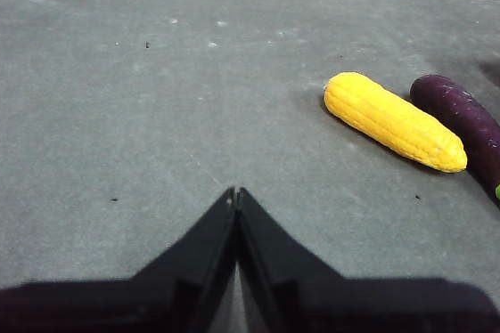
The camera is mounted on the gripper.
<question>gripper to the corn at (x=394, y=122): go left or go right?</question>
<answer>right</answer>
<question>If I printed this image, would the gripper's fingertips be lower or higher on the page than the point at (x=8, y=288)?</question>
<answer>higher</answer>
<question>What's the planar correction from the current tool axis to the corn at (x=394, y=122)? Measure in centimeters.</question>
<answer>right by 12.9 centimeters / down by 4.6 centimeters</answer>
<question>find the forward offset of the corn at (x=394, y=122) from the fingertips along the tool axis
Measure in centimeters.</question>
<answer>19.5 centimeters</answer>
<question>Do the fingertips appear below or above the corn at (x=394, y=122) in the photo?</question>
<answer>below</answer>
